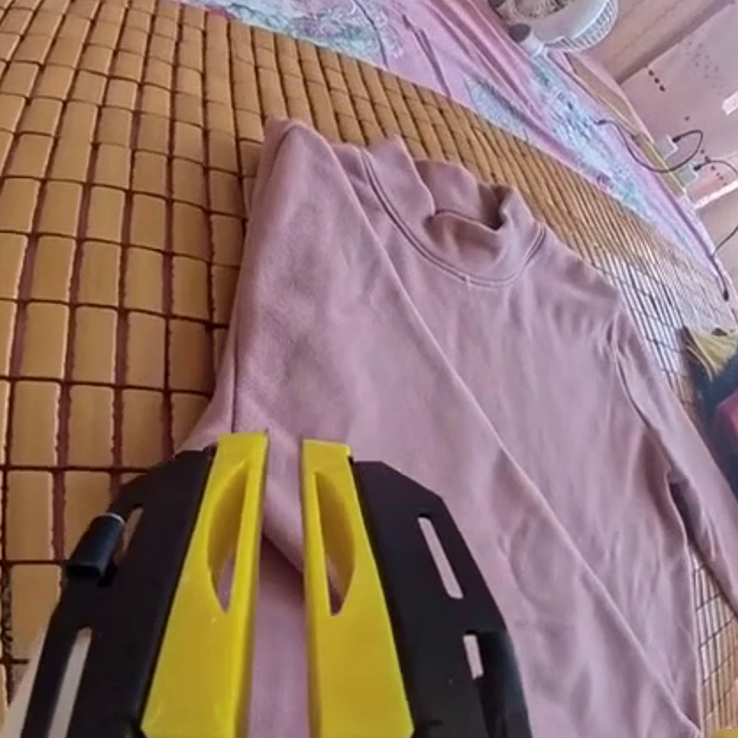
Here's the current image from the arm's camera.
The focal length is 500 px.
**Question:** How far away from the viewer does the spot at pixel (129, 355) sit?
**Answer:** around 25.1 cm

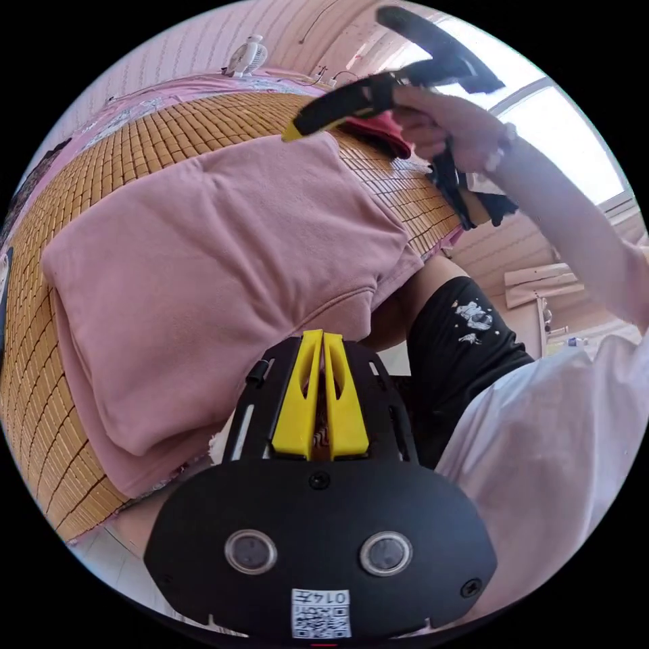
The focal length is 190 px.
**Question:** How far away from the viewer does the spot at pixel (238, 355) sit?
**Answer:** around 17.2 cm

